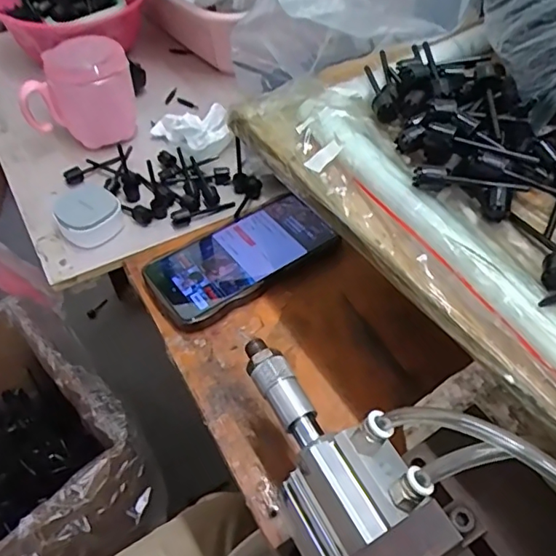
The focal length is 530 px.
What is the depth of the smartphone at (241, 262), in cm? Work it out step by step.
Opposite edges: (157, 305), (322, 221)
Actual span parallel to the image plane ≈ 16.1 cm
Span in the image = √((322 − 157)² + (305 − 221)²) = 185 px
Depth = focal length × actual span ÷ span in the image = 530 × 16.1 ÷ 185 = 46.1 cm
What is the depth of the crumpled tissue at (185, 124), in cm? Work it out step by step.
Opposite edges: (150, 133), (226, 116)
Actual span parallel to the image plane ≈ 8.3 cm
Span in the image = √((226 − 150)² + (133 − 116)²) = 78 px
Depth = focal length × actual span ÷ span in the image = 530 × 8.3 ÷ 78 = 56.4 cm
